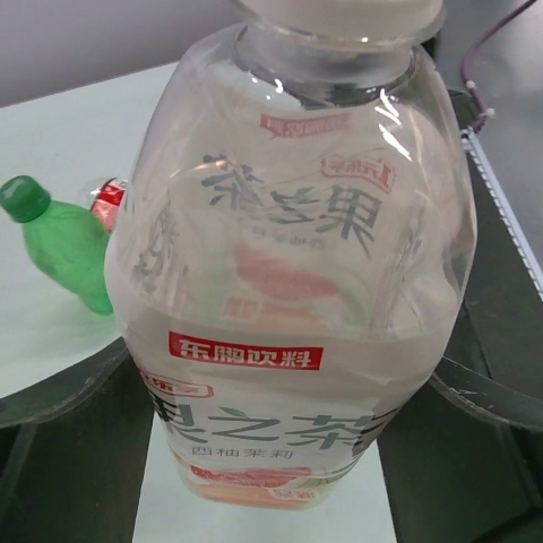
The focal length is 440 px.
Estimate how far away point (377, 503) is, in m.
0.307
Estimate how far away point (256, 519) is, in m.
0.316
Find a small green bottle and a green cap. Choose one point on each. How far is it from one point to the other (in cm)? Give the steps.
Small green bottle: pixel (65, 238), depth ≈ 33.7 cm
Green cap: pixel (23, 197), depth ≈ 30.8 cm
Gap across the image ≈ 3.1 cm
Depth gap = 33.7 - 30.8 = 2.9 cm
Total distance = √(gap across the image² + depth gap²) = √(3.1² + 2.9²) = 4.2 cm
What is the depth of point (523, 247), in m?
0.378
